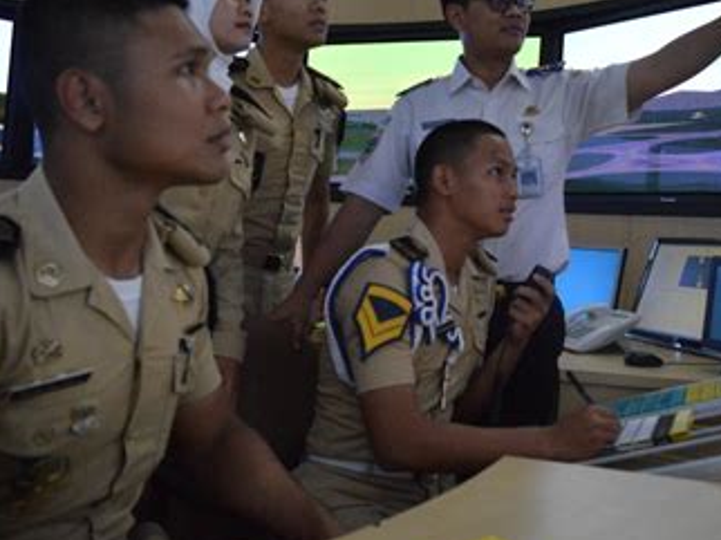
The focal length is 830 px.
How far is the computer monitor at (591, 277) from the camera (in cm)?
290.2
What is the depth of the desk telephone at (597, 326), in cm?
229.9
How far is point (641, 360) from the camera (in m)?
2.00
